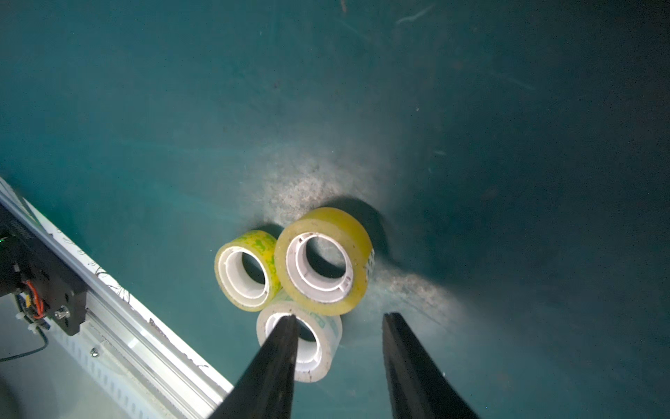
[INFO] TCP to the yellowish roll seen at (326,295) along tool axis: 0.024 meters
